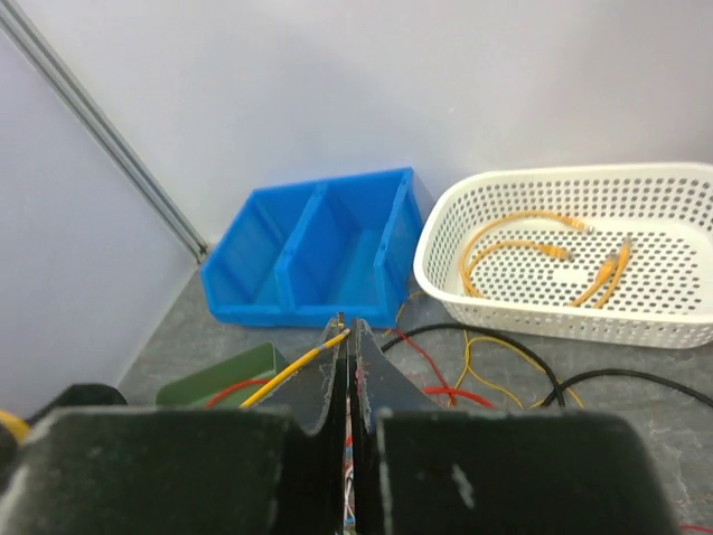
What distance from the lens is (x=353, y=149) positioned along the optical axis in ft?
2.22

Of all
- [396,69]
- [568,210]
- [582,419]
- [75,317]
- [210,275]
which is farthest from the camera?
[75,317]

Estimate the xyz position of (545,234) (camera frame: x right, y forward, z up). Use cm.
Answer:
(27.0, 62.3, 4.7)

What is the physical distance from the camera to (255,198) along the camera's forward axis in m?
0.78

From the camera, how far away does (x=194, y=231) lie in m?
0.95

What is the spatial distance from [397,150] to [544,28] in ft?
0.81

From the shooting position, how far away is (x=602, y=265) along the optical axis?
54.2 cm

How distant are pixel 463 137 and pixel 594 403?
1.218ft

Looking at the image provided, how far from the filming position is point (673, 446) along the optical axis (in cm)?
40.2

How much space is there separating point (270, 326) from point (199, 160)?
34.1 cm

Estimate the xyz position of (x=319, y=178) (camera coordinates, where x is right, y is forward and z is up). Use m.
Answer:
(-0.063, 0.742, 0.151)

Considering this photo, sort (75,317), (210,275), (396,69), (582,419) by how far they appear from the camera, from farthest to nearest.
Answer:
(75,317), (210,275), (396,69), (582,419)

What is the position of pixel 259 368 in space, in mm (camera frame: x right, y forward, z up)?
(-139, 624, -145)

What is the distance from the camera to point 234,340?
70.6 cm

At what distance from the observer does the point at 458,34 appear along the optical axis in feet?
1.67

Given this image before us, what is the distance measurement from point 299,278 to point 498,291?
277mm

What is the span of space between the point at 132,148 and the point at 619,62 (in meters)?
0.79

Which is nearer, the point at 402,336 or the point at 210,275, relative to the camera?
the point at 402,336

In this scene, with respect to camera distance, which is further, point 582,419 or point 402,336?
point 402,336

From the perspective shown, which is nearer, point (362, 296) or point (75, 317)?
point (362, 296)

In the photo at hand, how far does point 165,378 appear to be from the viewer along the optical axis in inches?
27.63

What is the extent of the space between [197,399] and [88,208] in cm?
40.7

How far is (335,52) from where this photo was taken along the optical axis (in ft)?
1.87
